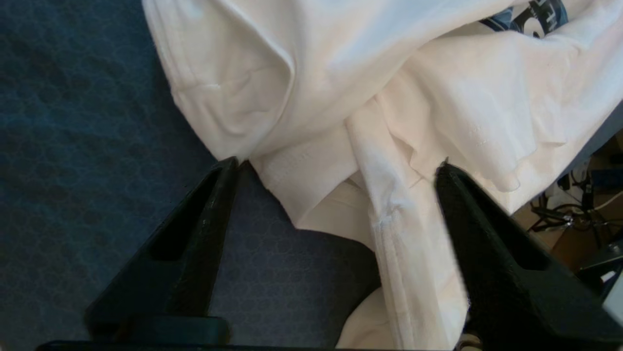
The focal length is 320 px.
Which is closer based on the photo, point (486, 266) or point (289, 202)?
point (486, 266)

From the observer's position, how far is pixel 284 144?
0.130 meters

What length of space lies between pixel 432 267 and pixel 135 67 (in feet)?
0.522

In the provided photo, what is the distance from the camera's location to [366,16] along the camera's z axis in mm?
121

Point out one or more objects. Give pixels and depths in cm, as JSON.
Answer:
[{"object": "bunched white cloth", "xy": [390, 161], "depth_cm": 14.2}]

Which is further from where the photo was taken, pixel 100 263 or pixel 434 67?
pixel 434 67

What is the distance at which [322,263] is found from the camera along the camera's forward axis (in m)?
0.166

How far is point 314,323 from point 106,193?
0.118 m

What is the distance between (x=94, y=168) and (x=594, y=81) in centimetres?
35.1

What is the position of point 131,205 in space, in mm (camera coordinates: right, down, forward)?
(-71, 10, 124)

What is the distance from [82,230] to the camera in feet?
0.396

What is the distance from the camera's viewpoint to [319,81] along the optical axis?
0.112m

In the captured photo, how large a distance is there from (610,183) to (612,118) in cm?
117.0

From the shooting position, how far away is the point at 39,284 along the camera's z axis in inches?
4.75

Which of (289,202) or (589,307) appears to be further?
(289,202)

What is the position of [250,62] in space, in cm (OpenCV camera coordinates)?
(-2.3, -4.4, 11.9)

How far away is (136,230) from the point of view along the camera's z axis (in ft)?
0.411

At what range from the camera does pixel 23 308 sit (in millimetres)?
121
